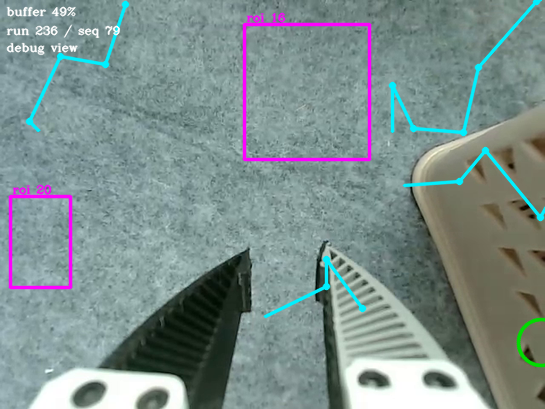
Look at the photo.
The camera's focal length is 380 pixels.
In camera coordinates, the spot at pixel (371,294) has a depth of 0.104 metres.
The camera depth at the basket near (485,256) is 0.140 metres.
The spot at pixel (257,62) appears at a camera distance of 0.179 metres.
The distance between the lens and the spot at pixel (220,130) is 0.177 metres.
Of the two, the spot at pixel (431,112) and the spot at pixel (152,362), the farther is the spot at pixel (431,112).
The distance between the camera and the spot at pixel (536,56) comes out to 0.181 metres.
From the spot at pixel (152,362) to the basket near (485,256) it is 0.119 metres.
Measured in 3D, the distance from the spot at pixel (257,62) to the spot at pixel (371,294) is 0.122 metres.
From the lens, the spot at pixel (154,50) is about 0.180 metres away.
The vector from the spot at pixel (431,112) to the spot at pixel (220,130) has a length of 0.097 metres.
